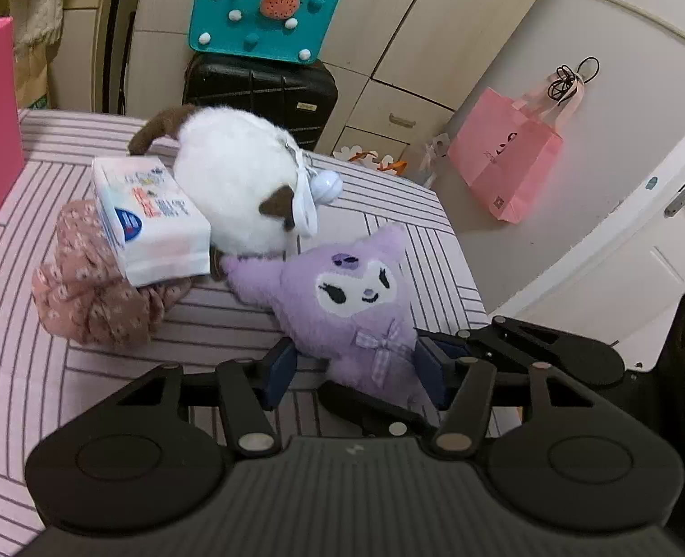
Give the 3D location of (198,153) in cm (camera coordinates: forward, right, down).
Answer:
(14.1, -6.9, -5.9)

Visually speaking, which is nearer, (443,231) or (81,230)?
(81,230)

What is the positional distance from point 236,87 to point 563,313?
1078 millimetres

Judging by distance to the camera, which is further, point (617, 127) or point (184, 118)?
point (617, 127)

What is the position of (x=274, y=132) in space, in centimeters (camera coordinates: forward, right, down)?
(15.9, -3.5, -7.5)

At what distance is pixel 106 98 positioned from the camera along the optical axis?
54.4 cm

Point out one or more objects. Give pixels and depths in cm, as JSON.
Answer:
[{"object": "white plush animal", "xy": [241, 191], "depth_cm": 14.6}, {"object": "purple plush doll", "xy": [349, 304], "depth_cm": 14.7}, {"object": "tissue pack", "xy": [151, 222], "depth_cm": 11.4}, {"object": "striped table", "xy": [214, 322], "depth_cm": 16.2}, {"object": "floral pink cloth", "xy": [88, 294], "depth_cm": 10.3}, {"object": "pink paper bag", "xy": [507, 164], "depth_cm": 72.3}]

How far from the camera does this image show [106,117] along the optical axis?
0.654 feet

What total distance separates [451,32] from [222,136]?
96.1 centimetres

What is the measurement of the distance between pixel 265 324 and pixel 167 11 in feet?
2.867

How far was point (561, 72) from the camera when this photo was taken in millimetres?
581

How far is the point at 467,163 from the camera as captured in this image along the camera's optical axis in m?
0.853

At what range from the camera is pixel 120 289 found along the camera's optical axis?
0.359 ft

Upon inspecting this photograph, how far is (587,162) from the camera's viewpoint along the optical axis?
1.874 ft

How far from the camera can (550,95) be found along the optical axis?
24.80 inches

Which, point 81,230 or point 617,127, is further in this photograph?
point 617,127

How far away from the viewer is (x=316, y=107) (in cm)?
70.1

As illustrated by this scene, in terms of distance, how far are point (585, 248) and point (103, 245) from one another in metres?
0.819
